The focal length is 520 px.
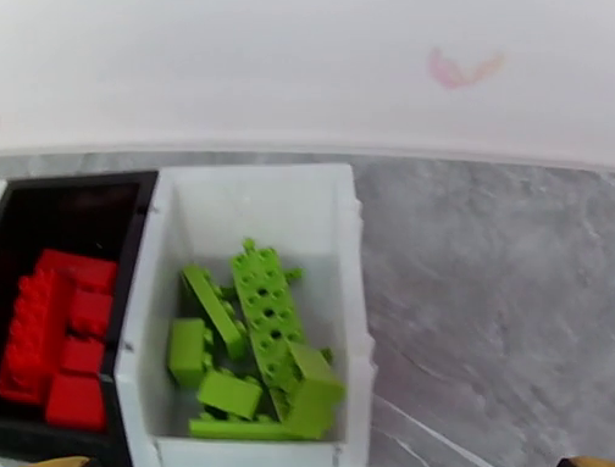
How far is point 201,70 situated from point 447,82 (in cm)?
20.7

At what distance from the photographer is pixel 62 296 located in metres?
0.294

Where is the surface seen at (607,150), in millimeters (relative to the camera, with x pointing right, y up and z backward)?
(295, 84, -437)

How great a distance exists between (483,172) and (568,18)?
6.09 inches

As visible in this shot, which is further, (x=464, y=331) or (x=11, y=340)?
(x=464, y=331)

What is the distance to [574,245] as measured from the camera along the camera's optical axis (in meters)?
0.367

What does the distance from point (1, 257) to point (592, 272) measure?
42.7 centimetres

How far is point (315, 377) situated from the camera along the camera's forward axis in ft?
0.774

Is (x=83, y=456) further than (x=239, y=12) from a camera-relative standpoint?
No

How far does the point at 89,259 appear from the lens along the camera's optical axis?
1.066 feet

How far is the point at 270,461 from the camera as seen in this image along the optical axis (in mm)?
235

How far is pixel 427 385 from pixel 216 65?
30.0 centimetres

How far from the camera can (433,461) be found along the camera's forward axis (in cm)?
26.9

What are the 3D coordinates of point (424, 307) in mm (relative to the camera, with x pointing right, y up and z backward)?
(78, -50, -337)

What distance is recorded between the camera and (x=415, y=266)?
35.9 cm

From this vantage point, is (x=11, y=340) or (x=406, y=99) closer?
(x=11, y=340)

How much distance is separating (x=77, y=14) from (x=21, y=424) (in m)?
0.324

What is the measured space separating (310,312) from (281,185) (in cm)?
8.5

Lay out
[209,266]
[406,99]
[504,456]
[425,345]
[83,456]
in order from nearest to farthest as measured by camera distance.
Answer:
[83,456], [504,456], [425,345], [209,266], [406,99]

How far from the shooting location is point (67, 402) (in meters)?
0.259

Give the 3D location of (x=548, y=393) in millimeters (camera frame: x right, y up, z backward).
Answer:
(155, -103, -291)

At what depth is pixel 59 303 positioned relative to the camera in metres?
0.289

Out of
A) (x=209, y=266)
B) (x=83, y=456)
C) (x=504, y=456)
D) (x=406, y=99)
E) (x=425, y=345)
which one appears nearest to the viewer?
(x=83, y=456)
